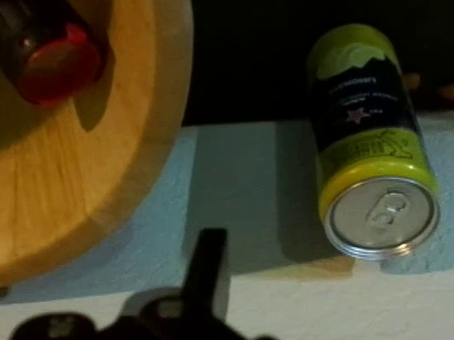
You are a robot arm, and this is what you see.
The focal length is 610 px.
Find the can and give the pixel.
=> (365,111)
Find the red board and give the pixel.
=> I can't see the red board here.
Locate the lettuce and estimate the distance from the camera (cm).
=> I can't find the lettuce in this picture.
